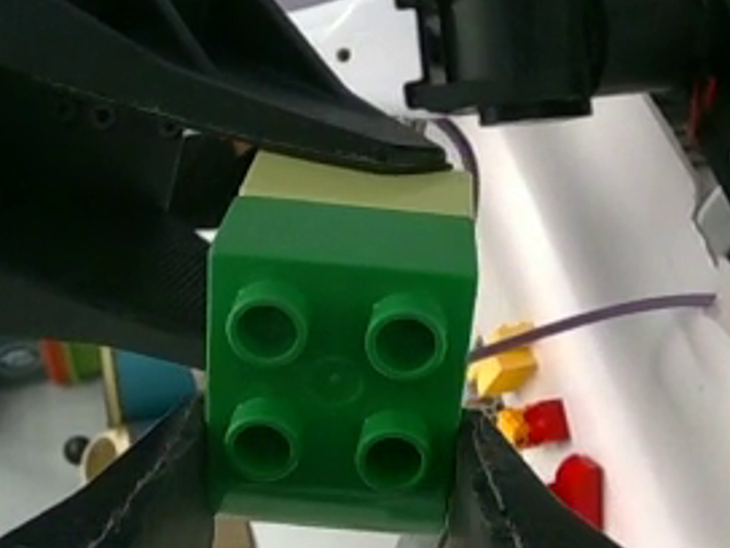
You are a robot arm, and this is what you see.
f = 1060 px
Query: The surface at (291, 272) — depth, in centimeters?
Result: 13.0 centimeters from the camera.
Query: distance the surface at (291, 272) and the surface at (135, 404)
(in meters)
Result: Looks like 2.599 meters.
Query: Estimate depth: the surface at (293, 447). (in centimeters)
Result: That's 13.3 centimeters.
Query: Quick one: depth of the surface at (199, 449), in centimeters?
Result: Close to 12.7 centimeters.
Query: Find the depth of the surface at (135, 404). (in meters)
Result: 2.646 meters.
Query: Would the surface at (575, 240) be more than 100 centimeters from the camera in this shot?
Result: No.
